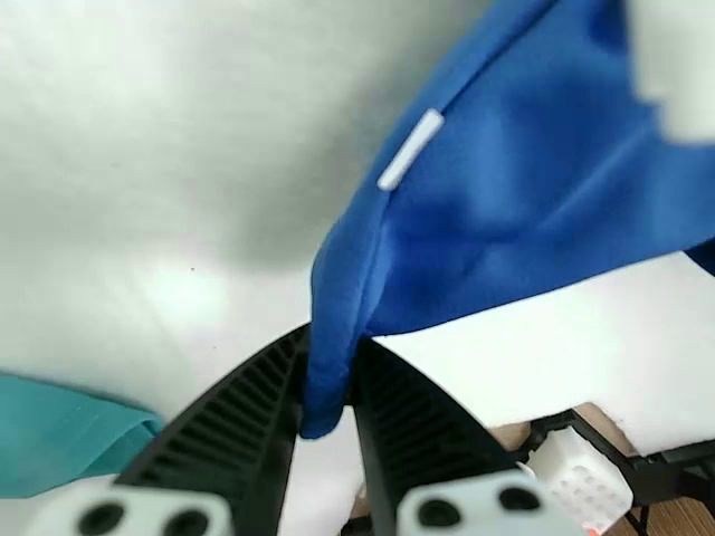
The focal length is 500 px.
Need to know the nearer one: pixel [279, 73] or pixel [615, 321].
pixel [279, 73]
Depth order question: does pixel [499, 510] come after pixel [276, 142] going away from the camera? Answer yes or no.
no
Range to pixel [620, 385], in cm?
20.3 cm
